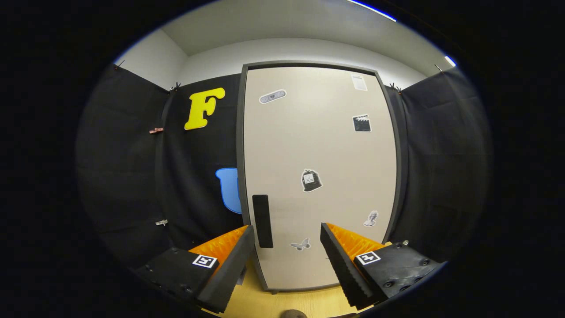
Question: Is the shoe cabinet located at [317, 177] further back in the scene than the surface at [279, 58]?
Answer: No

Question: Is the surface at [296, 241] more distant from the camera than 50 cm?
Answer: No

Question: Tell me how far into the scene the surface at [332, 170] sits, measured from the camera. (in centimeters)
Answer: 27.4 cm

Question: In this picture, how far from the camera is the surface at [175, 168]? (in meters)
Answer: 0.691 m

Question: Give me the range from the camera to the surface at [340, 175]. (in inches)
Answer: 10.7 in

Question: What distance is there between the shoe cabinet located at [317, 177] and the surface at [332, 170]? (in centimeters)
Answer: 3.3 cm

